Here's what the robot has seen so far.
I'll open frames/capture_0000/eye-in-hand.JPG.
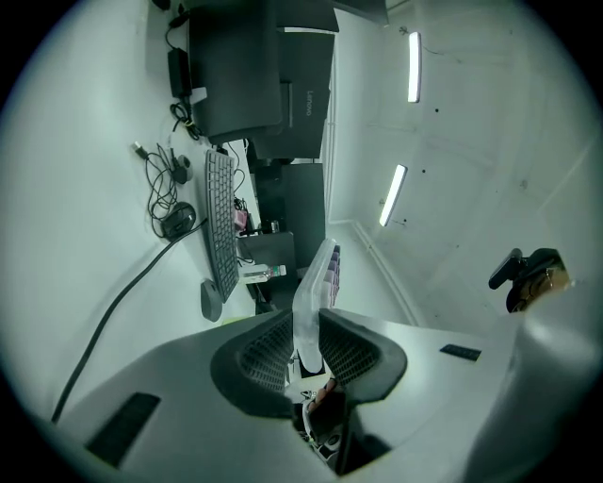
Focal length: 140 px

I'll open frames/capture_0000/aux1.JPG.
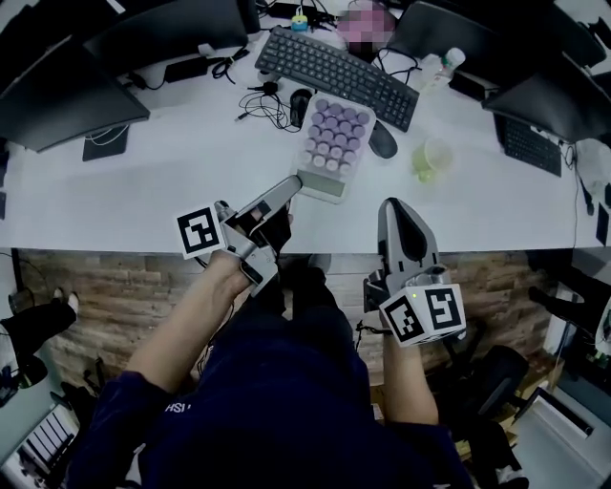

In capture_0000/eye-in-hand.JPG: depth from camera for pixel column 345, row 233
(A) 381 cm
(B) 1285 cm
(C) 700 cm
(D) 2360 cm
A
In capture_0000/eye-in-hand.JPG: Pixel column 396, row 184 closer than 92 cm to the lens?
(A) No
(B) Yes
A
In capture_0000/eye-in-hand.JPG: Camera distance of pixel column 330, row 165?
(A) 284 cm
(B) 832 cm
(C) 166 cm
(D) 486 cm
A
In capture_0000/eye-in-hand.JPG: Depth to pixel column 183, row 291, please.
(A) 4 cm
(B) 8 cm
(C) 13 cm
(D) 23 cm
D
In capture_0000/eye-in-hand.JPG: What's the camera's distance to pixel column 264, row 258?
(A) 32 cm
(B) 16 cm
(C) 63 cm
C
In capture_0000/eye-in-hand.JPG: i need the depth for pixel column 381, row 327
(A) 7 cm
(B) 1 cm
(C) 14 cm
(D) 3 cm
A
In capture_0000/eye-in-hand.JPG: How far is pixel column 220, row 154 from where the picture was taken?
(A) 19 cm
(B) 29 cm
B
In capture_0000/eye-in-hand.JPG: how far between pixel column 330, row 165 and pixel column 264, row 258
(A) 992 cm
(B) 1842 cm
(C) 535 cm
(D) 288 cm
D
